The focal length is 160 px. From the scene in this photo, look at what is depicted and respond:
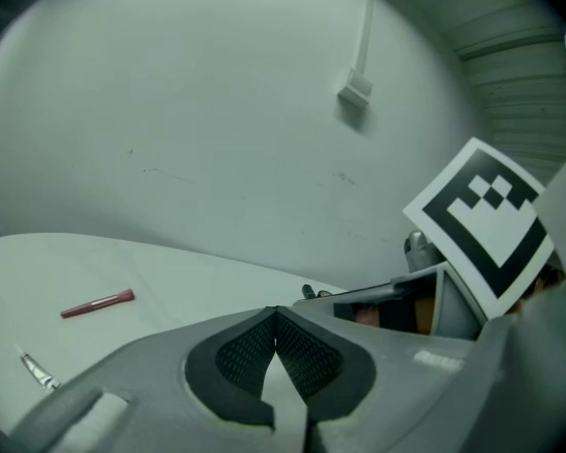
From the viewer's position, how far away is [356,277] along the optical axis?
21.65 inches

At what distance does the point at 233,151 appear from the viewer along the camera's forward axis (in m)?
0.352

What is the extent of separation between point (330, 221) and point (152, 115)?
22.54 inches

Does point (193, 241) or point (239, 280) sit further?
point (193, 241)

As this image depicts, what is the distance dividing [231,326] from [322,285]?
418mm

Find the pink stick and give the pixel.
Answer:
[99, 302]

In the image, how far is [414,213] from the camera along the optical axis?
0.208 feet

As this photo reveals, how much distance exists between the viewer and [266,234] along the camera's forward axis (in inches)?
16.65

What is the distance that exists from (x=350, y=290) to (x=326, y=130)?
1.838ft

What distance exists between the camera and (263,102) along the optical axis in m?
0.335

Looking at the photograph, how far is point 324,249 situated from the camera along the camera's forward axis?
18.90 inches

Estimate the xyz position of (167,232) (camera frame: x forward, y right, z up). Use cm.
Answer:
(35.7, -30.4, -1.4)

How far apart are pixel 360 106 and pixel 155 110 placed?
576mm

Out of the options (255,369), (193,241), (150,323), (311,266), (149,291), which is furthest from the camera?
(311,266)

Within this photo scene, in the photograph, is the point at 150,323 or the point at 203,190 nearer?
the point at 150,323

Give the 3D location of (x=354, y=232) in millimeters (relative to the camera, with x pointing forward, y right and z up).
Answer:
(494, 238, -18)

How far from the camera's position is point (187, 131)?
1.025 ft

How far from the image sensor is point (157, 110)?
0.904ft
